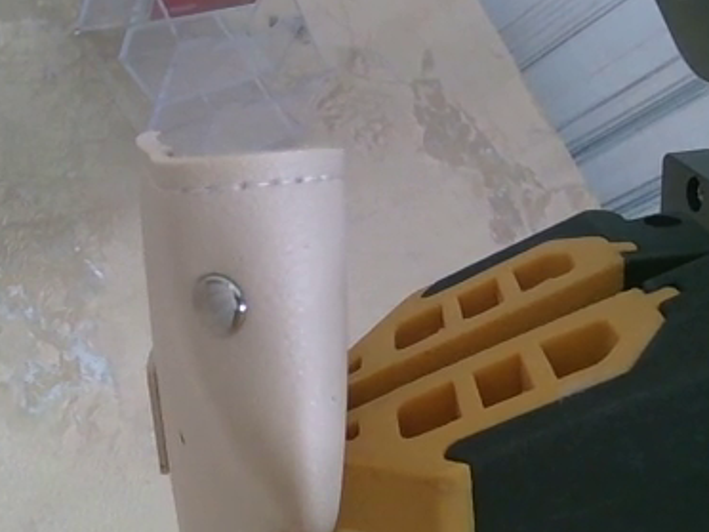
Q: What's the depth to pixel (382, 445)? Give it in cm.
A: 10.8 cm
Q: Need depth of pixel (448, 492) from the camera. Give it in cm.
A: 9.7 cm
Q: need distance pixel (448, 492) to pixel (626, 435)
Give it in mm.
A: 24 mm
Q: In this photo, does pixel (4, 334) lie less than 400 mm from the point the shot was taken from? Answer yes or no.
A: Yes
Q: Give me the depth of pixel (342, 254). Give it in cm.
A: 8.3 cm
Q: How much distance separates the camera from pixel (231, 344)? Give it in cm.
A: 8.1 cm
